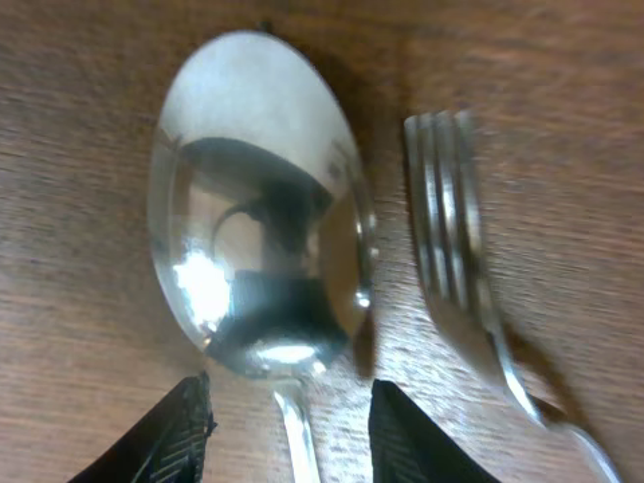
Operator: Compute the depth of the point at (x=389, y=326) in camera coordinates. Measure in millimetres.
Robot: 100 mm
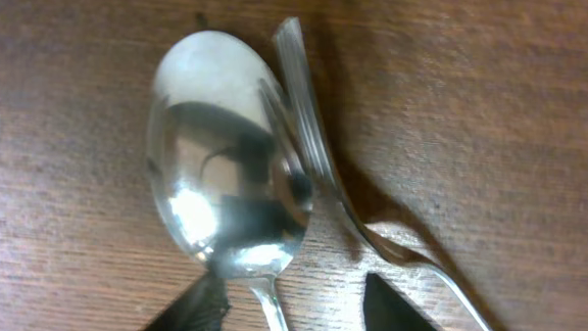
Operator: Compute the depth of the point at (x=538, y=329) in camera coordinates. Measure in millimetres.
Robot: 114 mm
